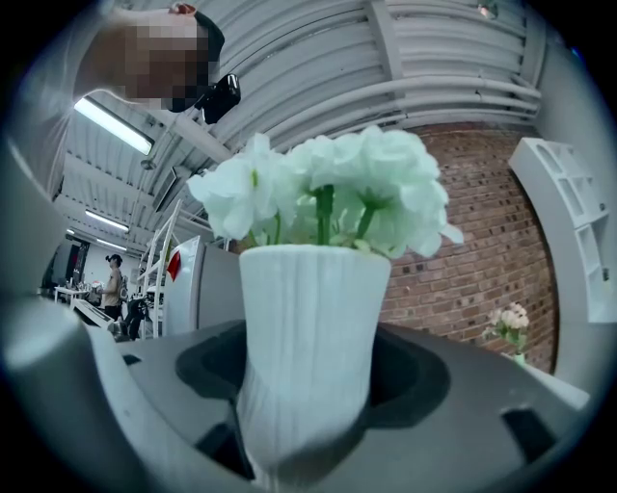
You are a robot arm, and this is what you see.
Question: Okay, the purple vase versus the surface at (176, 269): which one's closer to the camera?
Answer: I'd need a view that shows the purple vase, and this one doesn't.

